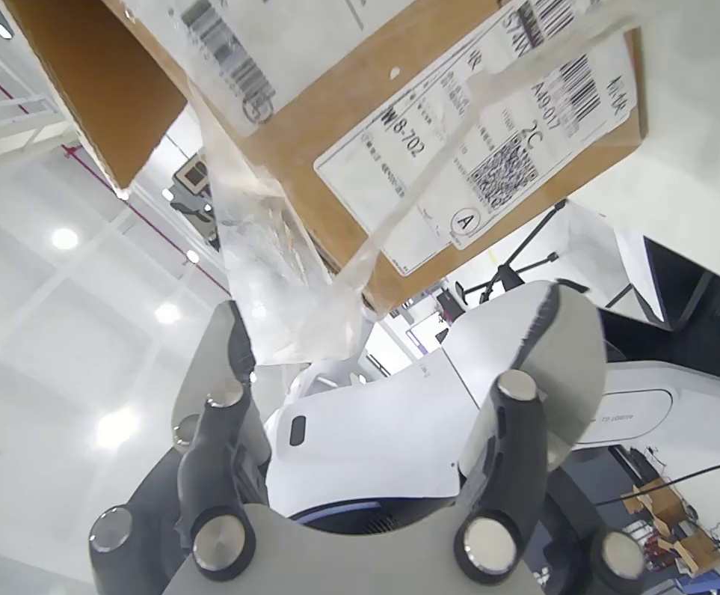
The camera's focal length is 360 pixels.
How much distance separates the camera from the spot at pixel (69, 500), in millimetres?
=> About 3666mm.
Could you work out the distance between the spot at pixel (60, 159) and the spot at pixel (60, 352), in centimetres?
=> 284.3cm
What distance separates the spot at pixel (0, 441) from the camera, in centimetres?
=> It's about 339.6cm away.
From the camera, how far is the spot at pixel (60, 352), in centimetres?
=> Around 410.2cm.
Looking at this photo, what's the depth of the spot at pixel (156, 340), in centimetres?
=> Depth: 513.3cm.
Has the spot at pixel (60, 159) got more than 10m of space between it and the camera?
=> Nope.
